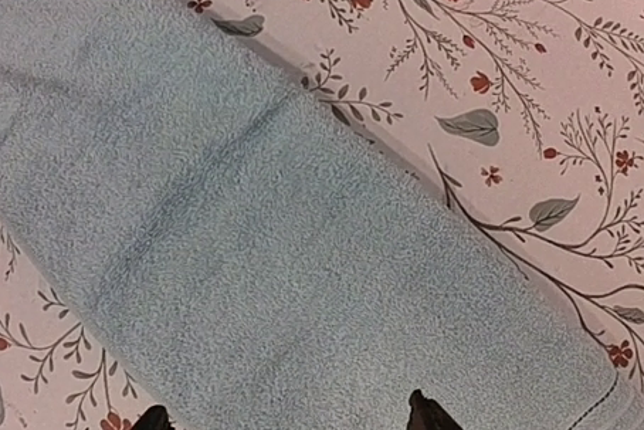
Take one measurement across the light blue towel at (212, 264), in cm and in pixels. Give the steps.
Physical span ≈ 15.6 cm
Edges: (129, 366), (331, 119)
Apparent span = √((331 − 129)² + (366 − 119)²) = 319 px
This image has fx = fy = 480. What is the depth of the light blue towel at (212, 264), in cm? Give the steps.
Depth = focal length × physical span ÷ apparent span = 480 × 15.6 ÷ 319 = 23.5 cm
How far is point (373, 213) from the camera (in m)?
0.225
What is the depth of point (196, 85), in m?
0.240
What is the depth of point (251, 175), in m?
0.229
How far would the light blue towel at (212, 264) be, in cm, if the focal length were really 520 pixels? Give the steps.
Depth = focal length × physical span ÷ apparent span = 520 × 15.6 ÷ 319 = 25.4 cm
